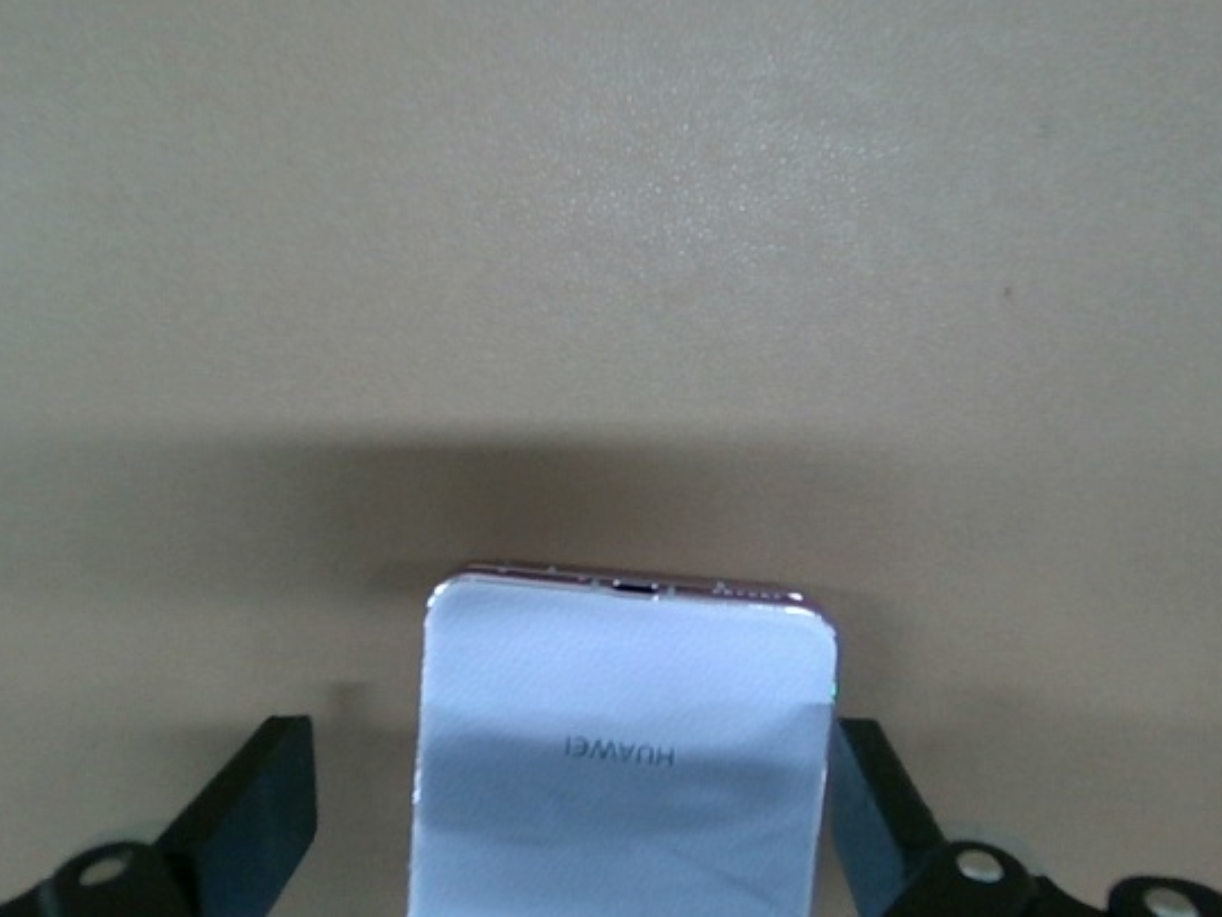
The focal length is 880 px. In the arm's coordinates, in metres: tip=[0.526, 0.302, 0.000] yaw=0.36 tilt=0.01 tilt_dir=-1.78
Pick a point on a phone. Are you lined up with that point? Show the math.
Phone: at (625, 746)
Spot straight below the gripper: (574, 737)
Gap right in the picture ≈ 0.009 m
Gap up in the picture ≈ 0.002 m
Picture right, in the arm's axes = (cos(yaw), sin(yaw)) = (cos(0.36), sin(0.36)) = (0.936, 0.352)
Picture up, in the arm's axes = (-sin(yaw), cos(yaw)) = (-0.352, 0.936)
Move = gap right · picture right + gap up · picture up = 0.009 · (0.936, 0.352) + 0.002 · (-0.352, 0.936) = (0.008, 0.005) m
New position = tip + move = (0.526, 0.302) + (0.008, 0.005) = (0.534, 0.307) m
Distance to move = √(0.008² + 0.005²) = 0.009 m
Lined up (within 0.02 m)? 0.009 < 0.02, so yes
